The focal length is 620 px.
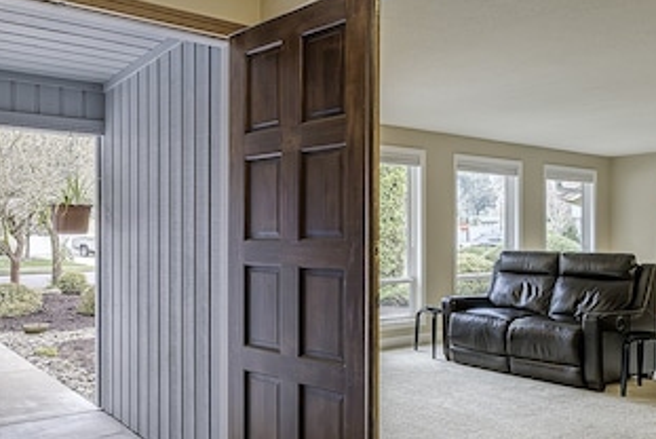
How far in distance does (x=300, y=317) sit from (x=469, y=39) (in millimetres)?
2555

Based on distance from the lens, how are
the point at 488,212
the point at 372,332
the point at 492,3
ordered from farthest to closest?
the point at 488,212 > the point at 492,3 > the point at 372,332

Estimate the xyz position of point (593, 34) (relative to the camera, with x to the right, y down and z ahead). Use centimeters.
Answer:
(164, -115, 422)

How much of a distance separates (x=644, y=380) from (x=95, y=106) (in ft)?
16.8

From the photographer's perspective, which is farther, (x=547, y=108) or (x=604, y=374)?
(x=547, y=108)

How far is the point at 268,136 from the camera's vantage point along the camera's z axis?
260cm

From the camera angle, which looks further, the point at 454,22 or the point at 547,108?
the point at 547,108

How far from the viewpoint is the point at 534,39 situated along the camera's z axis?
4.25 m

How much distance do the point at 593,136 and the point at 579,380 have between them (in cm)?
383

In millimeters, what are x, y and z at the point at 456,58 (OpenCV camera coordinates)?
(885, -1142, 4637)

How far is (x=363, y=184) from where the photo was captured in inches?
87.9

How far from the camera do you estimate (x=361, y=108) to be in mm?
2251

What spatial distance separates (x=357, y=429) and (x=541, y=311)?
4.37 meters

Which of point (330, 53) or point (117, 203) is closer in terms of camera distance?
point (330, 53)

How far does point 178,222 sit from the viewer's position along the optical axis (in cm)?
373

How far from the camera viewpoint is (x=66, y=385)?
5610mm

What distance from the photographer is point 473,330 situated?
6.08 m

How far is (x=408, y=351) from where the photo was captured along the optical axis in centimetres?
694

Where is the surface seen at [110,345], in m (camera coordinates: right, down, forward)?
(-1.79, 1.03, 4.81)

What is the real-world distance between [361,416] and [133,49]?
2.82m

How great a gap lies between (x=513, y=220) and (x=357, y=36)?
6.76 meters

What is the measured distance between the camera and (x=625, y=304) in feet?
18.7

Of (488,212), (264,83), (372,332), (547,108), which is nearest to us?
(372,332)
